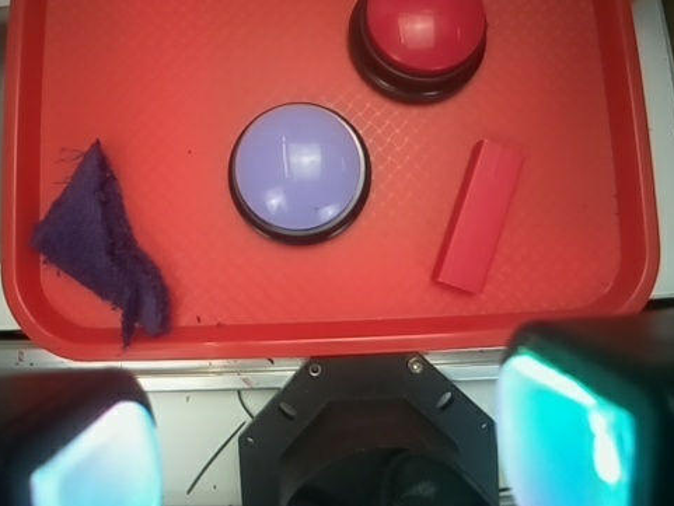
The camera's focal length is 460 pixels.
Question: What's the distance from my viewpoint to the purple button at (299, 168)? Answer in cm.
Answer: It's 25.7 cm away.

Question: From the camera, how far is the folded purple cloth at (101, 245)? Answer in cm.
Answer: That's 26.2 cm.

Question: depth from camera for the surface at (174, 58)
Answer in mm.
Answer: The surface at (174, 58) sits about 289 mm away.

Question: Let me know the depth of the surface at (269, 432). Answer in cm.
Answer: I'd say 26.1 cm.

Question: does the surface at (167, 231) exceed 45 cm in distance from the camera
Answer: No

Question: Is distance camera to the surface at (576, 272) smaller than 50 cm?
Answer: Yes

